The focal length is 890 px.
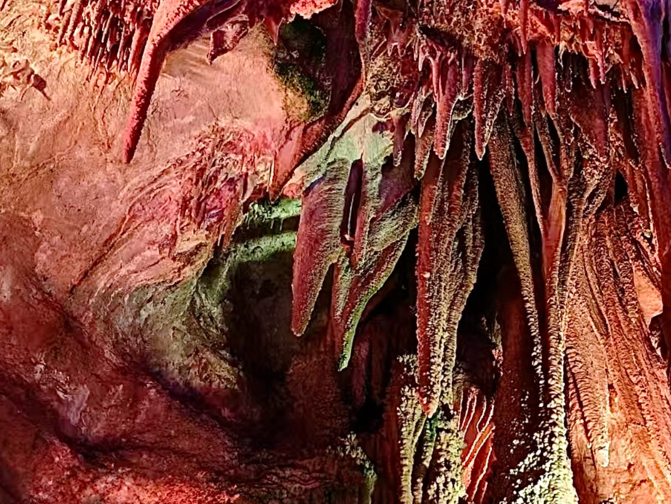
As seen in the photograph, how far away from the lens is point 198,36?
4220 millimetres

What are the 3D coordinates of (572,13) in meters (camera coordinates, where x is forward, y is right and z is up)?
(4.44, 1.21, 1.22)

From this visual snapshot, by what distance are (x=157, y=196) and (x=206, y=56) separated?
3.75ft

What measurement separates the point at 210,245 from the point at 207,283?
0.71 metres

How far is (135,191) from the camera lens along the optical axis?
5509mm

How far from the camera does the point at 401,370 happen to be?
6268mm

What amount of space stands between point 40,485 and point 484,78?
3.33 meters

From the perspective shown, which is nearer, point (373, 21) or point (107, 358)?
point (373, 21)

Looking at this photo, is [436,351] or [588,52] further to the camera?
[436,351]

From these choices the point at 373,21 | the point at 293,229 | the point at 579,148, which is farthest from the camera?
the point at 293,229

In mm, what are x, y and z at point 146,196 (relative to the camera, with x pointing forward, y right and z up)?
(5563, -1149, 340)

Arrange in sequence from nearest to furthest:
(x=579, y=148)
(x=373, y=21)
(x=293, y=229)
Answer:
1. (x=373, y=21)
2. (x=579, y=148)
3. (x=293, y=229)

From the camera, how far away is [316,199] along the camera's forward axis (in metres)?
5.66

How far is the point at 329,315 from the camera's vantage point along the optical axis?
661 cm

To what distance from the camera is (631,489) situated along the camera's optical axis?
5.99 meters

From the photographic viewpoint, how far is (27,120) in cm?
508

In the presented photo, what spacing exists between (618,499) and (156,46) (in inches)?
164

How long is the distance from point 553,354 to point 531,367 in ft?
0.60

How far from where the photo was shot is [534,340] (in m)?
5.40

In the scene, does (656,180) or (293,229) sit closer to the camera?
(656,180)

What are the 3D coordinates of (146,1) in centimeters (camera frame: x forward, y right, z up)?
(411, -85, 114)

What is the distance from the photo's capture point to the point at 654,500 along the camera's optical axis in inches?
234

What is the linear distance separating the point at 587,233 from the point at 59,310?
3414 millimetres
